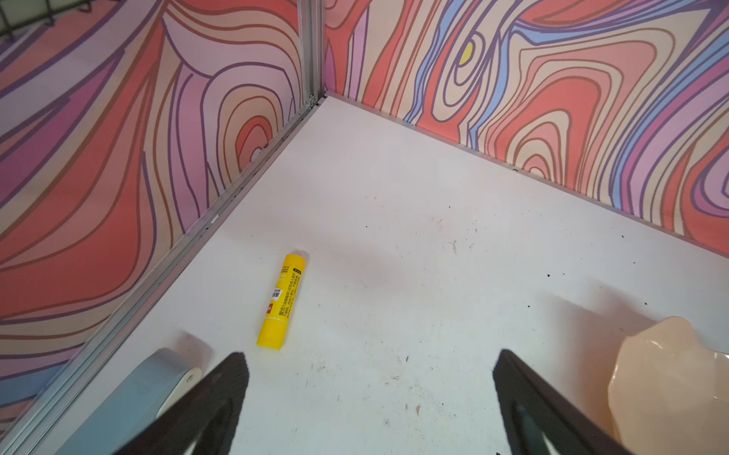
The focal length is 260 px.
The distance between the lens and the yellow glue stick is 26 centimeters.
